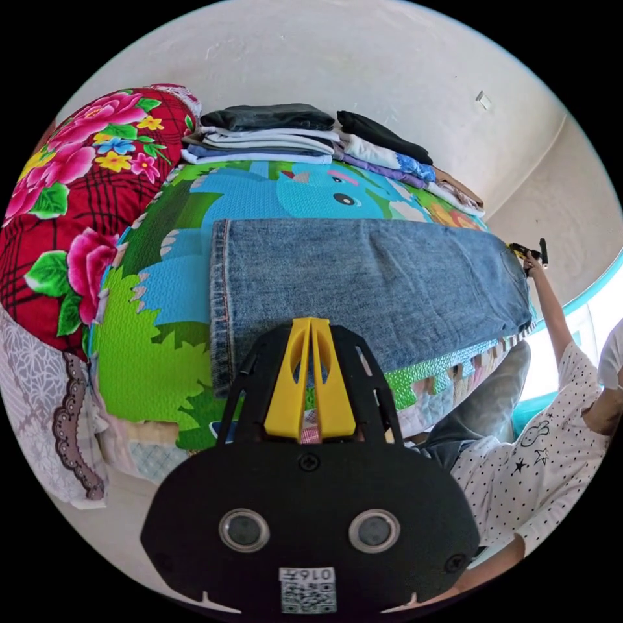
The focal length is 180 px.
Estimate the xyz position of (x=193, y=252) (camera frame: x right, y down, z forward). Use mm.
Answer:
(-180, -95, 230)

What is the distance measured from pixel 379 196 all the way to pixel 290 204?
0.314 meters

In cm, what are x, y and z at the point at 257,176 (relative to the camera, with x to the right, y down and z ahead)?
(-14.2, -35.7, 37.3)

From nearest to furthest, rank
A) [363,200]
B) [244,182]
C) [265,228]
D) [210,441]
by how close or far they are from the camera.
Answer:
[210,441] < [265,228] < [244,182] < [363,200]

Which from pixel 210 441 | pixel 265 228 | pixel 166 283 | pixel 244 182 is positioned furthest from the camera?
pixel 244 182

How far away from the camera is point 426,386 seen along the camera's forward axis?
10.53 inches

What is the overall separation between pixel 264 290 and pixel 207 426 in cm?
17.4

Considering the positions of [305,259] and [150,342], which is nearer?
[150,342]

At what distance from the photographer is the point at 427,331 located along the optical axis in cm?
26.2

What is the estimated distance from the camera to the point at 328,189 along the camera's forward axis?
0.410 metres

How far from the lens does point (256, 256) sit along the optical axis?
0.777 feet

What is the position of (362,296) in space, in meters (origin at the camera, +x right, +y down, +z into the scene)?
(0.071, -0.028, 0.258)

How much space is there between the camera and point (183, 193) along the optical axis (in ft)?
0.930

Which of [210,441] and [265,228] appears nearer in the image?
[210,441]

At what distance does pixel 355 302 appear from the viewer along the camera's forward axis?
0.251 metres

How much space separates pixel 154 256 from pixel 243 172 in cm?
33.6

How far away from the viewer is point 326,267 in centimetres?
26.5

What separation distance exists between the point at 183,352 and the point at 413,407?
1.165 ft

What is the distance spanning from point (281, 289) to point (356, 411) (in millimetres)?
187

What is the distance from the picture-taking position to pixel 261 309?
8.22 inches

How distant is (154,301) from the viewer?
0.606 feet

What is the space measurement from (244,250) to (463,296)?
448 mm
